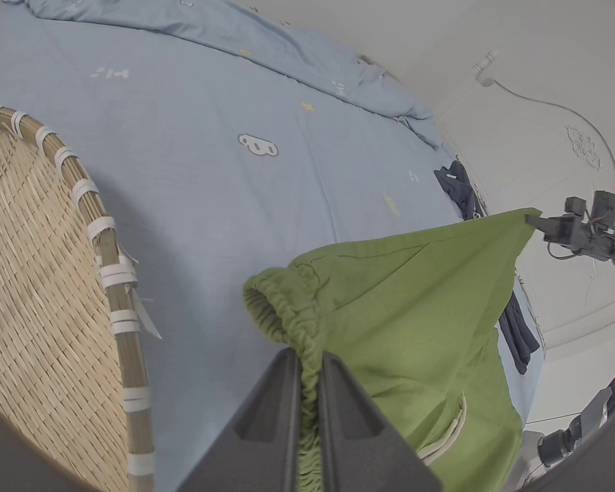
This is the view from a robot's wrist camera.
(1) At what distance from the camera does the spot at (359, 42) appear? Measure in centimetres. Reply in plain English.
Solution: The spot at (359, 42) appears at a camera distance of 114.0 cm.
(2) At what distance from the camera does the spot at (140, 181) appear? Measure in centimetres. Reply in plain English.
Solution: The spot at (140, 181) appears at a camera distance of 16.3 cm.
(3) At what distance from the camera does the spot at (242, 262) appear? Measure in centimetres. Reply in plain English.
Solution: The spot at (242, 262) appears at a camera distance of 18.6 cm.
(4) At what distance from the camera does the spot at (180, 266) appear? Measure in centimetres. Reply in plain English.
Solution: The spot at (180, 266) appears at a camera distance of 15.7 cm.
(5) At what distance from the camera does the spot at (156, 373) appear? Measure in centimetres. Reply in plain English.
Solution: The spot at (156, 373) appears at a camera distance of 11.8 cm.
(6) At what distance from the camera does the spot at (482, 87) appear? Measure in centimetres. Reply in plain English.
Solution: The spot at (482, 87) appears at a camera distance of 85.1 cm.
